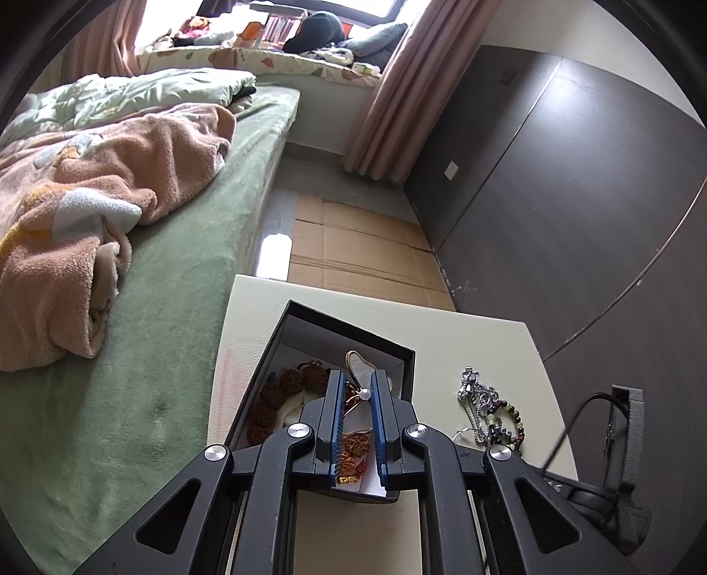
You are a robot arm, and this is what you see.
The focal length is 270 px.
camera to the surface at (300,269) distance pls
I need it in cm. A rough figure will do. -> 91 cm
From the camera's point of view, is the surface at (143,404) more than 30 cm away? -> no
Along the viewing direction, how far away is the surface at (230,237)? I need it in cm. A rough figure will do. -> 29 cm
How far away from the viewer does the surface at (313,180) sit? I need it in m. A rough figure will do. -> 1.33 m
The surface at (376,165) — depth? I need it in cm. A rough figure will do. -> 142 cm
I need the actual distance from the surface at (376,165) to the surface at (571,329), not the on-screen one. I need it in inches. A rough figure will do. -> 52 in
